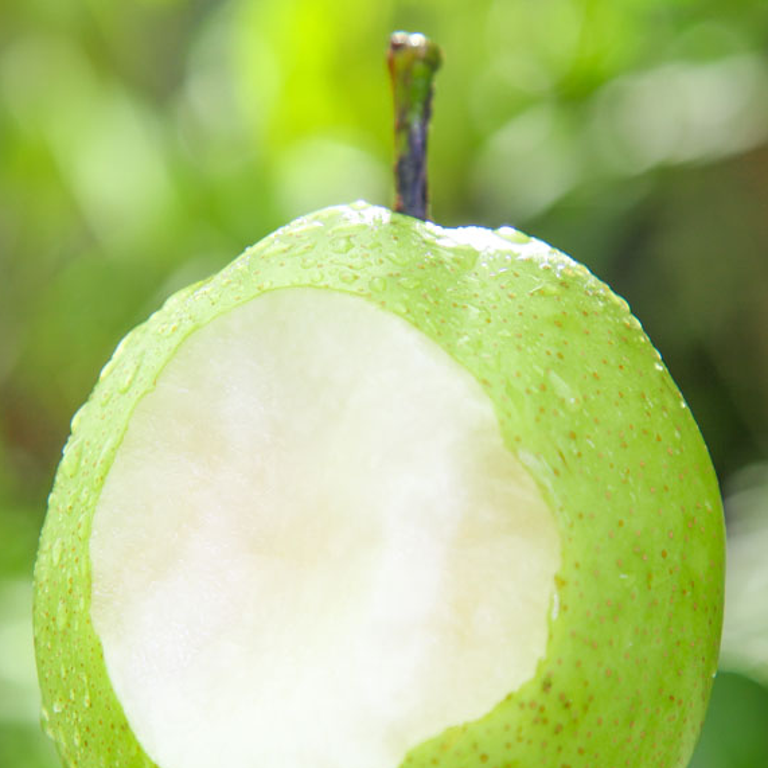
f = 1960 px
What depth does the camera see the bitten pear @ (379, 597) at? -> Relative to the camera, the bitten pear @ (379, 597) sits at a depth of 18.9 cm.
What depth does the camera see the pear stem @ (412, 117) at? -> Relative to the camera, the pear stem @ (412, 117) sits at a depth of 22.5 cm.
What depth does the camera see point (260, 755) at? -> Relative to the camera, point (260, 755) sits at a depth of 18.9 cm.
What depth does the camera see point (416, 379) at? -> Relative to the camera, point (416, 379) sits at a depth of 19.0 cm.
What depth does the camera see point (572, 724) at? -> Relative to the camera, point (572, 724) sits at a depth of 18.9 cm.
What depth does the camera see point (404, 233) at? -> Relative to the camera, point (404, 233) sits at a depth of 20.2 cm.
